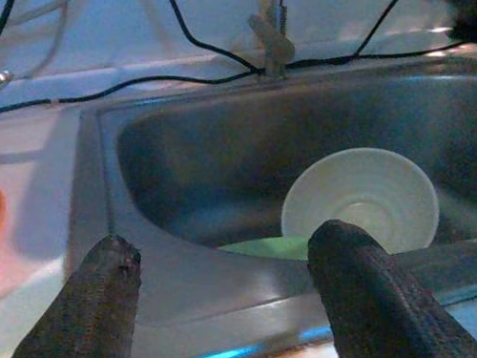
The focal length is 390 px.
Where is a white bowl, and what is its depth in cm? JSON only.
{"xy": [360, 199], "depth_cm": 47.0}
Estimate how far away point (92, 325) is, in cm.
6.8
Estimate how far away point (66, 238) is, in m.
0.212
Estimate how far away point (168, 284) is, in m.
0.165
